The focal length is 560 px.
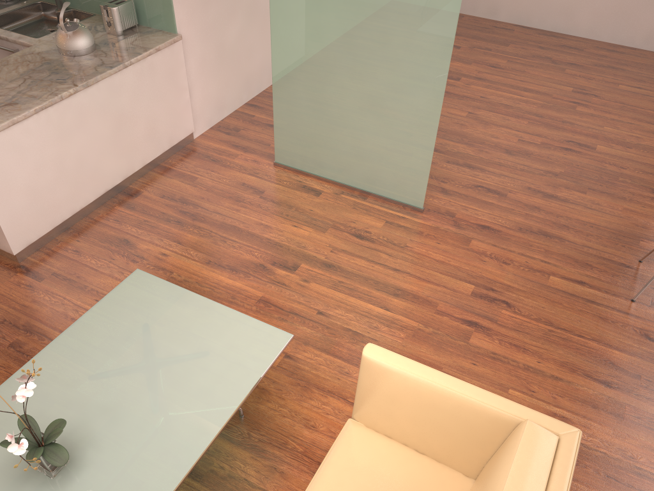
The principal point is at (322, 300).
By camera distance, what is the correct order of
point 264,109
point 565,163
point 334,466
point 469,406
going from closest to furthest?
1. point 469,406
2. point 334,466
3. point 565,163
4. point 264,109

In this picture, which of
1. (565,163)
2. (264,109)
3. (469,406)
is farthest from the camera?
(264,109)

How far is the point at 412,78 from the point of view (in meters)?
3.68

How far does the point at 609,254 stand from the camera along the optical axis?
13.1 feet

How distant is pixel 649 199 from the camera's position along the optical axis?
4507 mm

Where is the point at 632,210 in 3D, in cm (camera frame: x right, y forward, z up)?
(241, 439, 70)

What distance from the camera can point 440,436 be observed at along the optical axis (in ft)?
7.50

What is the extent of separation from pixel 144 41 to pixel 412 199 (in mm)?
2329

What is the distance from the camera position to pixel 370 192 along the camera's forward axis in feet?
14.5

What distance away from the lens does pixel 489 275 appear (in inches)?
150

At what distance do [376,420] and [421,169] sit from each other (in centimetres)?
226

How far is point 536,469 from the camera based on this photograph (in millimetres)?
1880

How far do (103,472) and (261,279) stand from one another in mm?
1826

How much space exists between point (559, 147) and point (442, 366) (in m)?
2.91

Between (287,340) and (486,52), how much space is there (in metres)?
5.42

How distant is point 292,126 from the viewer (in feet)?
14.4

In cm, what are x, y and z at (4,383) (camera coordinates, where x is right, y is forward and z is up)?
(-135, 238, -35)

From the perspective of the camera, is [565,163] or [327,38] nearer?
[327,38]

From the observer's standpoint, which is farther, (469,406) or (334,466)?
(334,466)

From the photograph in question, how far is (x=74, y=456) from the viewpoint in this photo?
2153 mm

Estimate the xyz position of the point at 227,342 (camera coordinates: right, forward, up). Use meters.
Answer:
(-0.44, 2.58, -0.19)

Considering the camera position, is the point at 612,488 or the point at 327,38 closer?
the point at 612,488

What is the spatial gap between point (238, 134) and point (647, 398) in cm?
379
